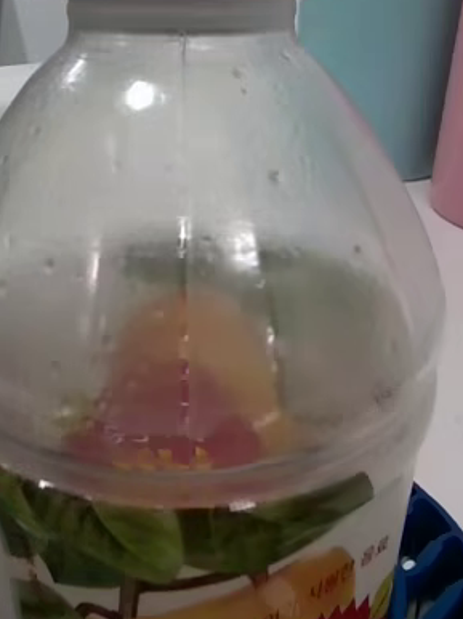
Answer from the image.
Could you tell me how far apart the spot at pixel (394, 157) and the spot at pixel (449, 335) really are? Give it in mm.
About 246 mm, straight-line.
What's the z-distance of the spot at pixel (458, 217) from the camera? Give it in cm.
Its depth is about 48.3 cm.
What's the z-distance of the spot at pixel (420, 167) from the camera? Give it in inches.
That's 22.0 in.
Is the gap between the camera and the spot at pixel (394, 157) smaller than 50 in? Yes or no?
yes
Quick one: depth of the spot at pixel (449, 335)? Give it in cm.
Roughly 35.5 cm.
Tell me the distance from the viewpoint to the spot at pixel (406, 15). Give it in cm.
Close to 48.5 cm.
